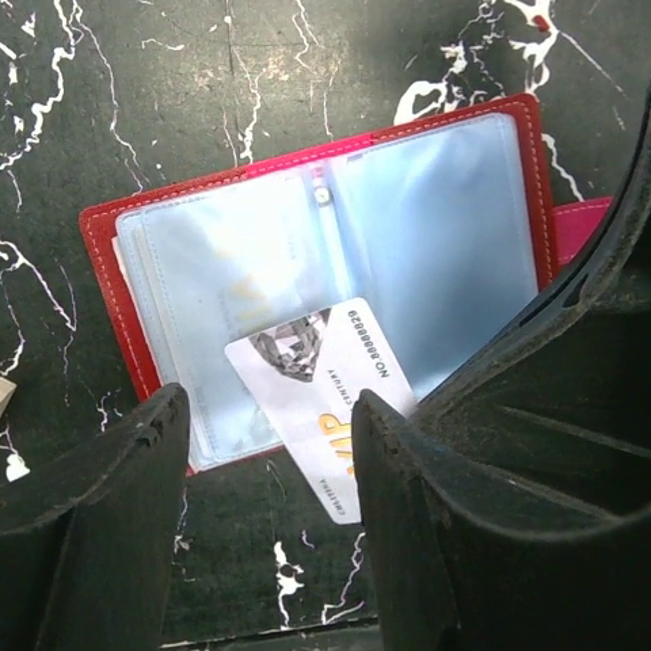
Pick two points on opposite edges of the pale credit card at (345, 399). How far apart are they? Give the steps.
Actual size: about 4.9 cm
Opposite edges: (282, 440), (397, 366)
Apparent size = sqrt((397 - 282)^2 + (440 - 366)^2) = 137 px
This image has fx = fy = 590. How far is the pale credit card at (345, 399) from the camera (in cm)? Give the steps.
Distance = focal length * actual size / apparent size = 590 * 4.9 / 137 = 21.1 cm
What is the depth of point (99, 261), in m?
0.199
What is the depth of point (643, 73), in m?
0.202
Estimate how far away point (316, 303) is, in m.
0.200
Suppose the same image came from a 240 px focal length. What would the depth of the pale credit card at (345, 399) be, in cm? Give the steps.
Distance = focal length * actual size / apparent size = 240 * 4.9 / 137 = 8.6 cm
